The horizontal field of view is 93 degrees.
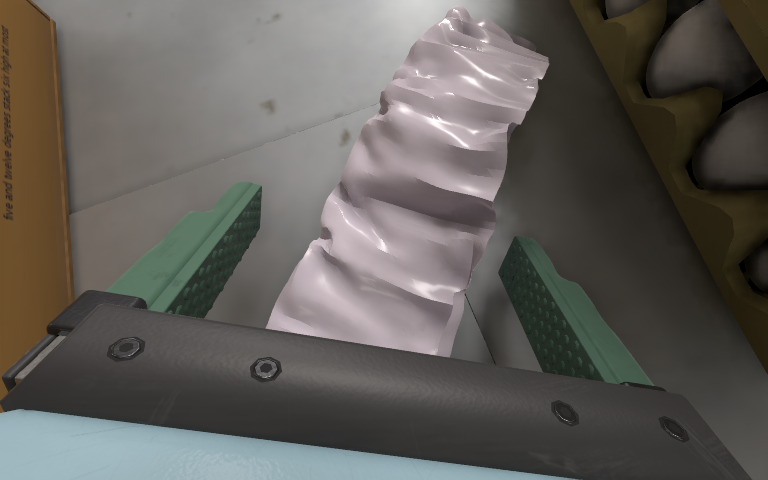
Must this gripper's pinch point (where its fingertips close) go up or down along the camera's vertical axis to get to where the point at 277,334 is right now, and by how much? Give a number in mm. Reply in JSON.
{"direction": "down", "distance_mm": 20}

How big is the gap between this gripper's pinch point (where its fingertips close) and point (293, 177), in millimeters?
78

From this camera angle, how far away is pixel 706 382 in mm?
167

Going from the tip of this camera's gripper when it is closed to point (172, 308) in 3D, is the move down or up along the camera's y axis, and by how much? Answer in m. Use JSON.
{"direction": "down", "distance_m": 0.019}

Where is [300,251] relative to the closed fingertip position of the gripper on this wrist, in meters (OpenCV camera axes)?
(-0.045, 0.010, 0.038)

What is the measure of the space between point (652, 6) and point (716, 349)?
15.9 centimetres

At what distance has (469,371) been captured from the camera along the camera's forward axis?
0.216 ft

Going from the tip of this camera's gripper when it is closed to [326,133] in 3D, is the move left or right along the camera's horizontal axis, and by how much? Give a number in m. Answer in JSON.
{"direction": "left", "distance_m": 0.034}

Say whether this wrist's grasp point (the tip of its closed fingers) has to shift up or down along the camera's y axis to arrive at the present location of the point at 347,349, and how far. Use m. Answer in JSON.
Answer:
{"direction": "down", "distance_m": 0.023}

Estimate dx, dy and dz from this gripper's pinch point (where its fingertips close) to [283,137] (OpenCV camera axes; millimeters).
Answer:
(-59, -55, 56)

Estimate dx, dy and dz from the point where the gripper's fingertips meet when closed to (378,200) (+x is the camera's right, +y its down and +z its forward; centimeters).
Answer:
(-0.4, -1.2, -0.7)

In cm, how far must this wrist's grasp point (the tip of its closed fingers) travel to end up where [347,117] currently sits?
9.0

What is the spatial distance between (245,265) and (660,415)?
0.575 feet

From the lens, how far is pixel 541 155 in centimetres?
20.0

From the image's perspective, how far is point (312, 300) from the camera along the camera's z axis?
139 mm

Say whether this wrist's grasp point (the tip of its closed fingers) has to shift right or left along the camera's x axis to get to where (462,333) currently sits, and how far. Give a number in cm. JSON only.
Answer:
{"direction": "right", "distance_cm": 3.6}

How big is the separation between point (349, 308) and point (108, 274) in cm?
14.4

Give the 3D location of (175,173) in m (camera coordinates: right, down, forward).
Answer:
(-0.120, -0.038, 0.210)

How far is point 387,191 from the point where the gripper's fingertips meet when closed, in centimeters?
2.0

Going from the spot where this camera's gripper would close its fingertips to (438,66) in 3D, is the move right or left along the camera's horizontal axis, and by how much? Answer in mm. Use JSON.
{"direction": "right", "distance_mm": 21}
